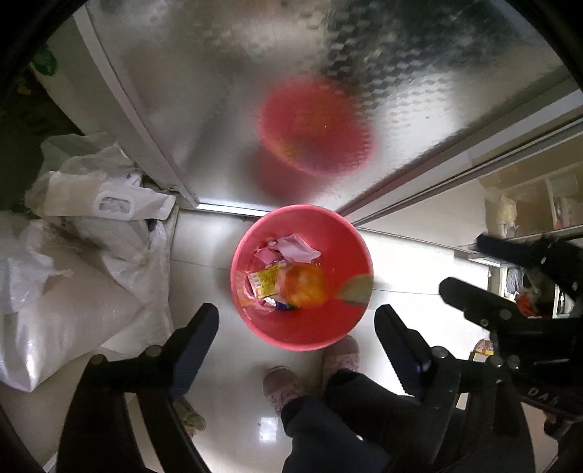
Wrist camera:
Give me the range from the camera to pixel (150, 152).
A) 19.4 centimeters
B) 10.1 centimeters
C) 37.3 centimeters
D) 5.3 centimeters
A
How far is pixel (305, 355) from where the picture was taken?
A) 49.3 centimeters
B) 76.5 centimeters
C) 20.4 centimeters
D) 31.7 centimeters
A
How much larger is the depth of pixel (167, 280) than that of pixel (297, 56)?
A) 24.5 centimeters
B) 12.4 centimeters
A
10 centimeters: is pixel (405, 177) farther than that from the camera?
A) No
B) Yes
B
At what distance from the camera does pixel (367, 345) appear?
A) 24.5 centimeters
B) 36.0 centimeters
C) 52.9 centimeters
C
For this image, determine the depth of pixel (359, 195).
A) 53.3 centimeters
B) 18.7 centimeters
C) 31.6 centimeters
C
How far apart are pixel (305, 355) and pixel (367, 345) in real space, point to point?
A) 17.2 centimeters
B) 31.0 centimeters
A
